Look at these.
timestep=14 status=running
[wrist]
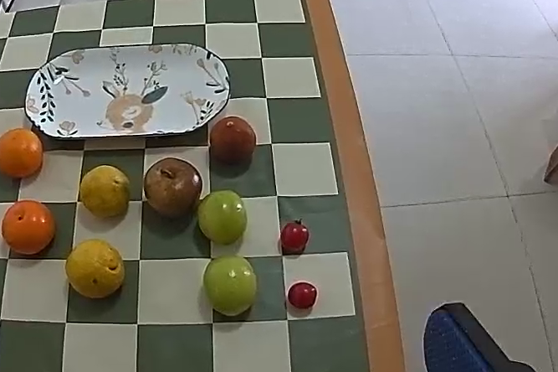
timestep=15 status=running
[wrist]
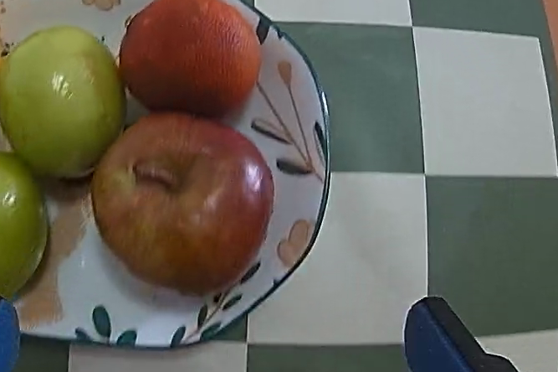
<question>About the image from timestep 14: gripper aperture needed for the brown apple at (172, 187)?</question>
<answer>6.4 centimetres</answer>
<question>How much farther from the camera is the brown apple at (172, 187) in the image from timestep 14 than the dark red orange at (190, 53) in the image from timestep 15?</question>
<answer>36.6 centimetres</answer>
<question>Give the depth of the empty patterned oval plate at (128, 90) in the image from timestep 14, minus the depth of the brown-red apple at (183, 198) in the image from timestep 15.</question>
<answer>51.7 centimetres</answer>
